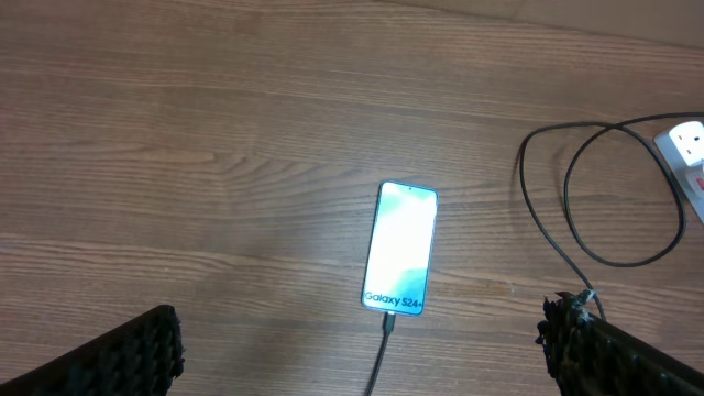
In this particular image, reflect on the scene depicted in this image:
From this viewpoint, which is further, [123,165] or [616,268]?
[616,268]

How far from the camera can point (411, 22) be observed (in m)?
0.514

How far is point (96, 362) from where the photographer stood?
70mm

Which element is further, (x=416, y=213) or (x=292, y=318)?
(x=416, y=213)

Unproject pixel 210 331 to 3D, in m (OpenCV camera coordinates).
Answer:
(-0.163, 0.152, 0.408)

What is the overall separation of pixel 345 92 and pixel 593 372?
0.446m

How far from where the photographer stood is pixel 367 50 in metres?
0.498

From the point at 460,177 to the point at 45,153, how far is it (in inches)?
20.32

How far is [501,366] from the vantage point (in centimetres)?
43.6

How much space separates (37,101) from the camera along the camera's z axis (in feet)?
1.431

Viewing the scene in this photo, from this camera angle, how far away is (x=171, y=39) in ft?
1.543

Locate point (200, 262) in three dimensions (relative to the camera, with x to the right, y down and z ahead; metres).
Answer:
(-0.180, 0.075, 0.421)

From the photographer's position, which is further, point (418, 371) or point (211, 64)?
point (211, 64)

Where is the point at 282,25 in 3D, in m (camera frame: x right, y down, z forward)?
(-0.098, -0.239, 0.491)

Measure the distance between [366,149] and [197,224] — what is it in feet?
0.756

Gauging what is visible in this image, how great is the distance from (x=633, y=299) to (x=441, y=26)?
17.99 inches

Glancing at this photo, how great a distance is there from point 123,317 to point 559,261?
1.768 ft

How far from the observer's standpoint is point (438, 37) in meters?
0.514

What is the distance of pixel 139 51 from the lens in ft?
1.517

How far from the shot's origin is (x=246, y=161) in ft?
1.477

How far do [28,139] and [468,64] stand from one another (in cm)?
57.6
